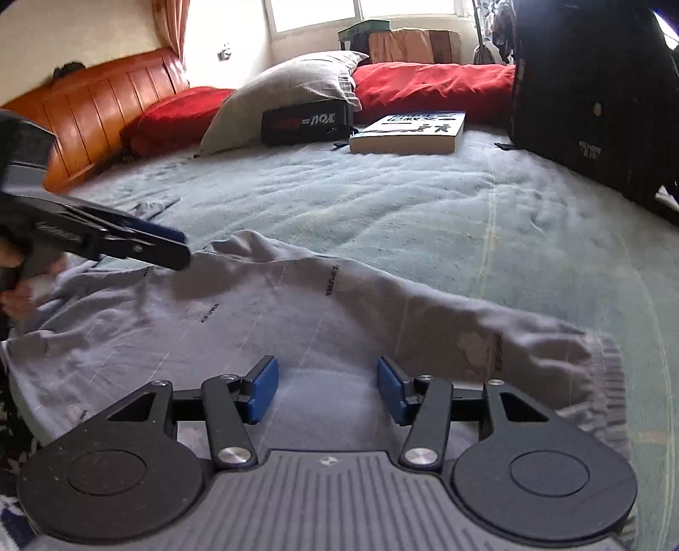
Tell which is farther away: the orange wooden headboard at (x=93, y=110) or the thick book at (x=409, y=131).
=> The orange wooden headboard
i need the depth for the pale green fleecy blanket at (x=424, y=203)
=> Around 296 mm
what is the distance from camera to the spot at (x=469, y=128) minus the distance to the spot at (x=585, y=426)
=> Around 464 mm
Depth reading at the spot at (x=518, y=498)?
=> Around 40 mm
What's the distance to the grey pillow at (x=293, y=85) from the camera position?
=> Around 638 mm
Of the small black pouch at (x=306, y=121) and the spot at (x=368, y=216), is the latter farther from the camera? (yes/no)
=> No
Quick one: depth of the spot at (x=438, y=359)?
=> Around 152 mm
